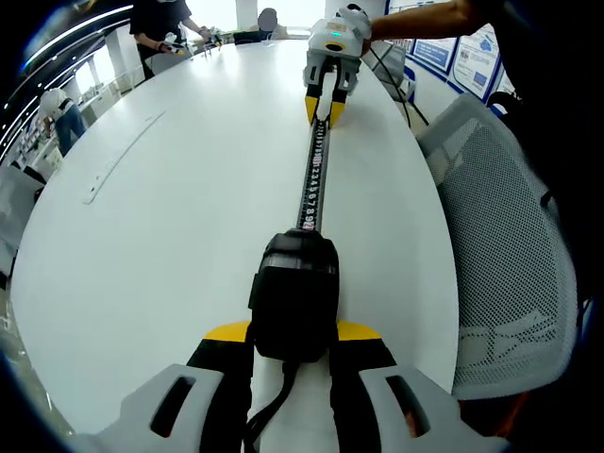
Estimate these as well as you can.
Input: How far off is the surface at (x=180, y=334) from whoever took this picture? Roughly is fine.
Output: ~15 centimeters.
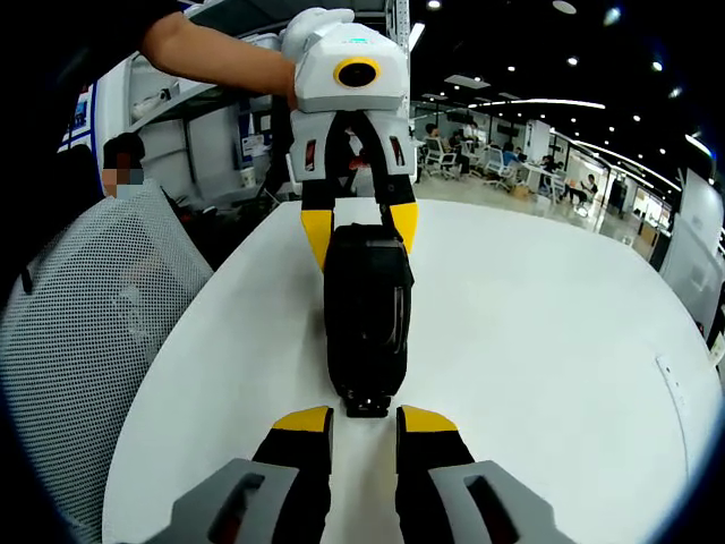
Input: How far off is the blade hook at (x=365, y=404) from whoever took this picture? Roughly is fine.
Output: ~13 centimeters.
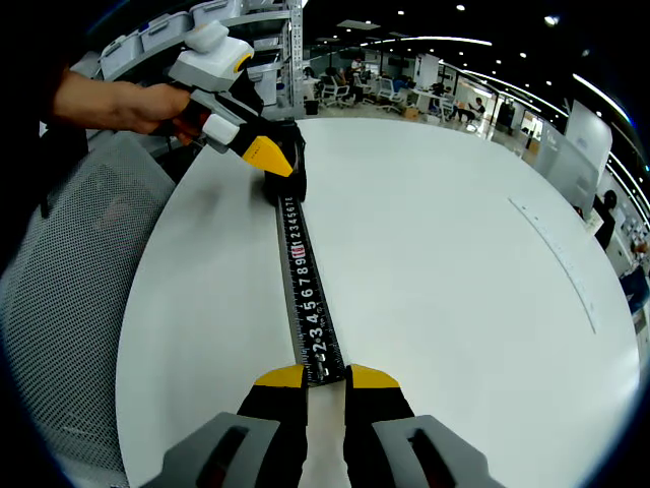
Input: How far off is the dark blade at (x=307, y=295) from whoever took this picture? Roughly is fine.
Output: ~15 centimeters.
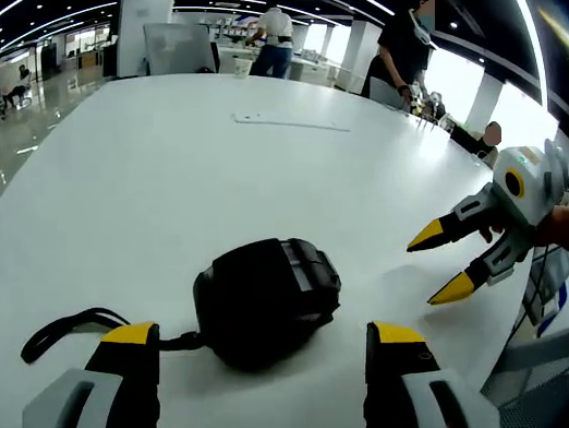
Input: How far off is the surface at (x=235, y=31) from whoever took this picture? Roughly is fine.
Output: ~423 centimeters.
